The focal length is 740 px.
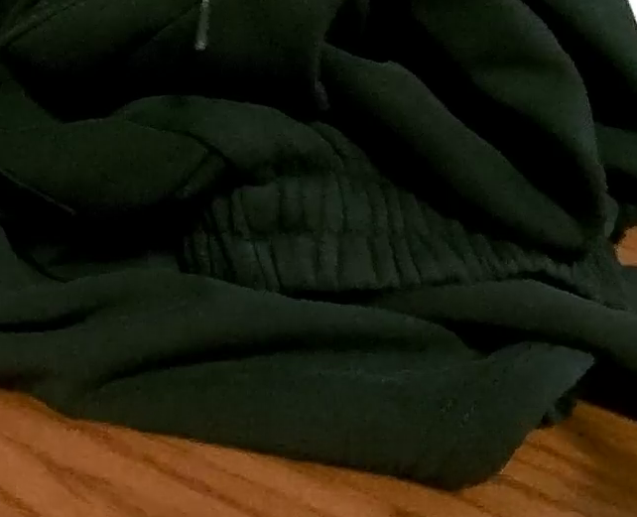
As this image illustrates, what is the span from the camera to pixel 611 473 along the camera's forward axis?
0.195 metres

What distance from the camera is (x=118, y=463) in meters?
0.177

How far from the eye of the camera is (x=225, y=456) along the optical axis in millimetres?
183

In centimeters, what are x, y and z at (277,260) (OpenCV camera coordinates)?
(-1.1, 0.1, 20.4)

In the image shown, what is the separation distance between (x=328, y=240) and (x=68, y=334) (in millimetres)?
75

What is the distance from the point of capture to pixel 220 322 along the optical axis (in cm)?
19.2

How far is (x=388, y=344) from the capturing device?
0.200 meters

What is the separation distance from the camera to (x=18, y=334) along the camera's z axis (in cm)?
19.8

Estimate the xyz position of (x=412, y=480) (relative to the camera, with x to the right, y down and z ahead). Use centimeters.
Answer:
(2.5, 5.5, 18.3)

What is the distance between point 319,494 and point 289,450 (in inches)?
0.64

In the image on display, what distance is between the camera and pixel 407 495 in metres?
0.178

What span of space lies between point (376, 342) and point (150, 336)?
60 millimetres

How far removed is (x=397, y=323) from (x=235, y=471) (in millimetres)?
59

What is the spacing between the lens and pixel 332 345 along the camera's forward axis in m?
0.198

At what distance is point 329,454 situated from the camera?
0.185 metres

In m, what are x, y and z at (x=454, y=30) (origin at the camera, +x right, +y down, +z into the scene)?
(0.041, -0.068, 0.213)
